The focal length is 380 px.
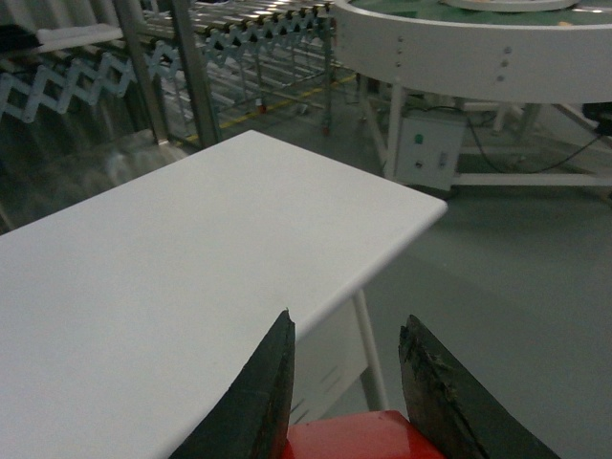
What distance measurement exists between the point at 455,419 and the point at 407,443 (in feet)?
0.06

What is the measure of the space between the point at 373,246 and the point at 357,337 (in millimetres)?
326

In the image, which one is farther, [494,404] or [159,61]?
[159,61]

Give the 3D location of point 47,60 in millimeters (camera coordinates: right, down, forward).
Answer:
(-971, -658, 1405)

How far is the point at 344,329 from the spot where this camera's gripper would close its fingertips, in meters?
0.68

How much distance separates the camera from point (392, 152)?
1715 mm

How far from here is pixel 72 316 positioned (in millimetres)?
461

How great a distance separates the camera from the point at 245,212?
62.1 cm

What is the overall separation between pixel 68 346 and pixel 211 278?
0.569 feet

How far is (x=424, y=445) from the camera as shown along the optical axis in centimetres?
8.5

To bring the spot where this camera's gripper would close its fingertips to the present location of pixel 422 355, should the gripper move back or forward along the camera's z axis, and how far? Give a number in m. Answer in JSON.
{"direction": "back", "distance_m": 0.019}

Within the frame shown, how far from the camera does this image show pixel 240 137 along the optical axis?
0.85 metres

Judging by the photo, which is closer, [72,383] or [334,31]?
[72,383]

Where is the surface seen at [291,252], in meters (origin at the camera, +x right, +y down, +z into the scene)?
(-0.028, 0.019, 0.534)

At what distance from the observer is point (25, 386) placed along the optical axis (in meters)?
0.39

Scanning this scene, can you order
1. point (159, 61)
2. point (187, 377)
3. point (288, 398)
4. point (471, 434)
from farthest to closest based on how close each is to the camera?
point (159, 61), point (187, 377), point (288, 398), point (471, 434)

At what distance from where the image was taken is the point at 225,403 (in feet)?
0.23

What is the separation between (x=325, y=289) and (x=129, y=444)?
0.833ft

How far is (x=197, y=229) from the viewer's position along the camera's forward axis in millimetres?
593

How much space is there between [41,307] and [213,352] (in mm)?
244

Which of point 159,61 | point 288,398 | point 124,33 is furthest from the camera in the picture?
point 159,61

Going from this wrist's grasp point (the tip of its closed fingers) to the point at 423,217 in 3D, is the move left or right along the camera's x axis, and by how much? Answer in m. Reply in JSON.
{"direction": "right", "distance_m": 0.161}

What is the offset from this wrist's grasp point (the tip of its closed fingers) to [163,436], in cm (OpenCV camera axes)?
(-14.1, 15.4, 24.0)

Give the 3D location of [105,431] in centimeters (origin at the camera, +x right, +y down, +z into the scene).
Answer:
(-18.7, 17.5, 34.7)

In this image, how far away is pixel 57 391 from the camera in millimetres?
382

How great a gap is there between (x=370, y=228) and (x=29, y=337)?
17.71 inches

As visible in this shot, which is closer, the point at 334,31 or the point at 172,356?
the point at 172,356
